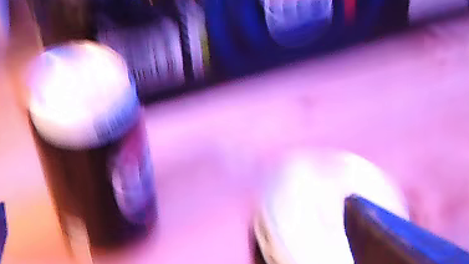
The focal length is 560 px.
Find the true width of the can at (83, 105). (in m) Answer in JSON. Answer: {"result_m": 0.059}
